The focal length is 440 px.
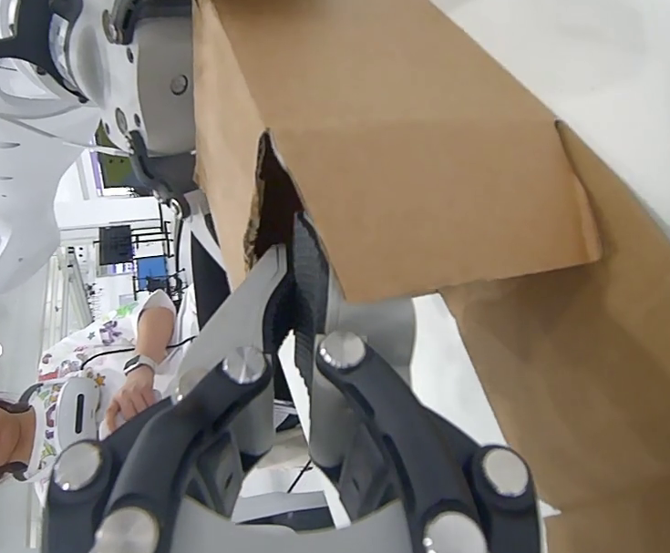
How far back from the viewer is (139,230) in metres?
4.73

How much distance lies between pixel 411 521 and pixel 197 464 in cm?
3.5

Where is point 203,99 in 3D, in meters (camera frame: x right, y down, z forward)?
(-0.042, -0.058, 0.133)

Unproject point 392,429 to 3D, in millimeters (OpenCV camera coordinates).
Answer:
(10, 25, 75)

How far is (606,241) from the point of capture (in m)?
0.10

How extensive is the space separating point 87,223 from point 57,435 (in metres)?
4.52

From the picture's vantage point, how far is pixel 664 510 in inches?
3.93

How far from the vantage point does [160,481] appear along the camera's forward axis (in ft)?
0.22

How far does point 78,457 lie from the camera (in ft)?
0.23

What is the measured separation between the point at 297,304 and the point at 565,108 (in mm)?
84

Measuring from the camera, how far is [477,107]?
0.10 metres

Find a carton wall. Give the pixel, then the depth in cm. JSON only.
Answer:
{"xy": [396, 142], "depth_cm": 9.4}

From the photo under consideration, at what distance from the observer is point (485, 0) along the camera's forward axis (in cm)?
12.1

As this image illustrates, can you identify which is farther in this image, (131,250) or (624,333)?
(131,250)

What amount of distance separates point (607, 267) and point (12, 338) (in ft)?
17.87

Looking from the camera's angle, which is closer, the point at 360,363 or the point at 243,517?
the point at 360,363

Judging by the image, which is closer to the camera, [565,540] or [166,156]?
[565,540]

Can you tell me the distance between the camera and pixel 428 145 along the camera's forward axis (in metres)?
0.10
